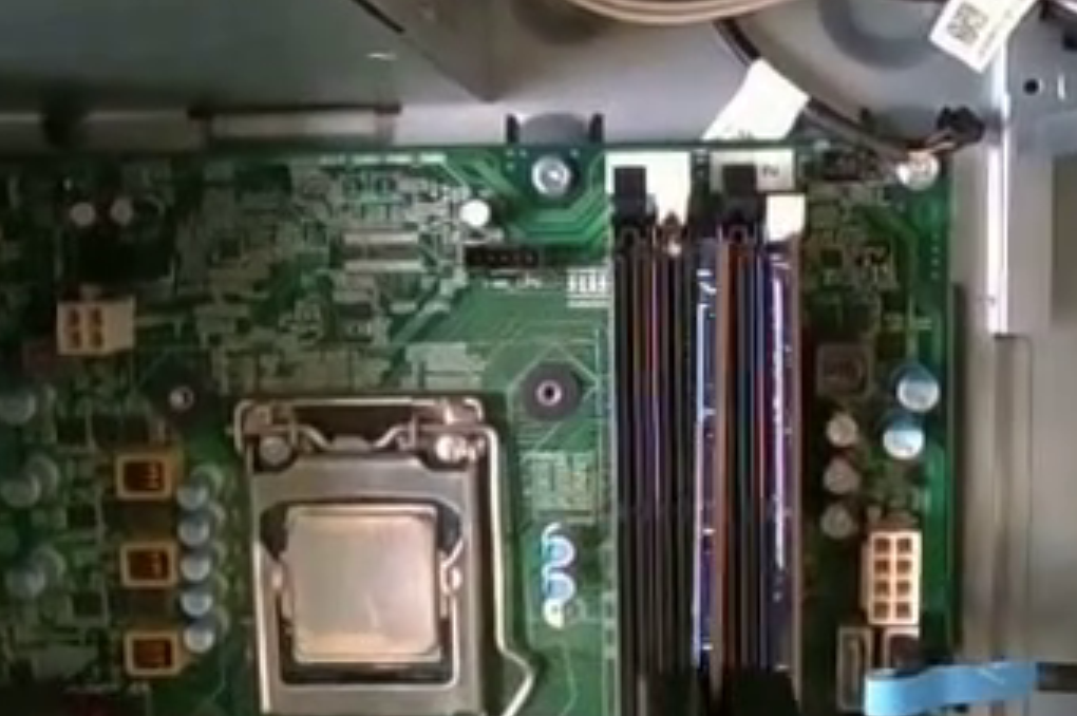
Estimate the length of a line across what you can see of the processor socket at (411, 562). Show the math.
Actual span ≈ 5.0 cm
Edges: (258, 577), (504, 554)
Span in pixels = √((504 − 258)² + (577 − 554)²) = 247 px
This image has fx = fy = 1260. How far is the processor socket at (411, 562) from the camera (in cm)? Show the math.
Depth = focal length × actual span / span in pixels = 1260 × 5.0 / 247 = 25.5 cm
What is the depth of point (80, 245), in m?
0.251
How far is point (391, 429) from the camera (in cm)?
25.1
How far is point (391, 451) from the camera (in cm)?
25.1
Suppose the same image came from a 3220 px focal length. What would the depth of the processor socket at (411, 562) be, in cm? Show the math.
Depth = focal length × actual span / span in pixels = 3220 × 5.0 / 247 = 65.2 cm
